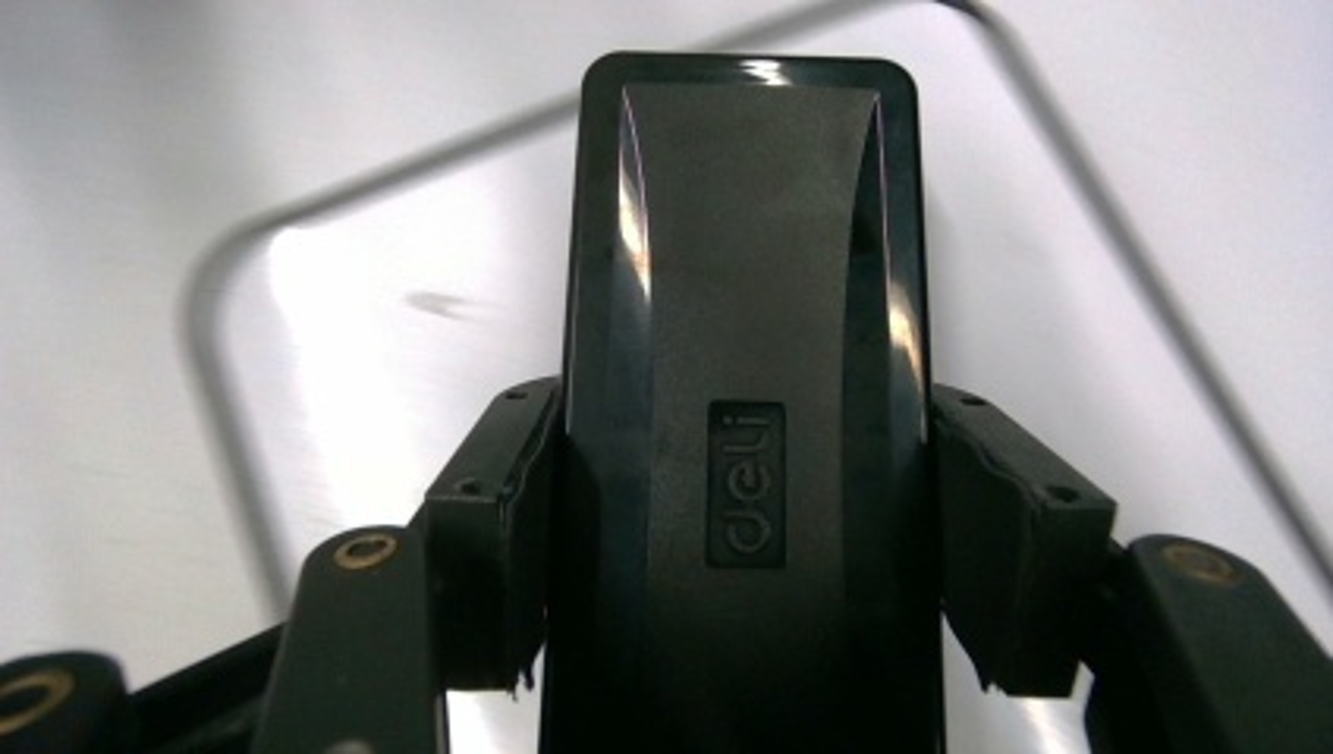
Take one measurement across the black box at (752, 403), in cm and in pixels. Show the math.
Actual span: about 4.3 cm
Edge pixels: (564, 403), (925, 403)
Span in pixels = 925 - 564 = 361 px
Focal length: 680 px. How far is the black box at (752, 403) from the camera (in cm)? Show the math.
Distance = focal length * actual span / span in pixels = 680 * 4.3 / 361 = 8.1 cm
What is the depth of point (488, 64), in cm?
13.2
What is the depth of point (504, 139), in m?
0.13
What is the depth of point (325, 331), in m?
0.12
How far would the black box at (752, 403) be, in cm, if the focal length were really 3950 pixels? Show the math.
Distance = focal length * actual span / span in pixels = 3950 * 4.3 / 361 = 47.0 cm
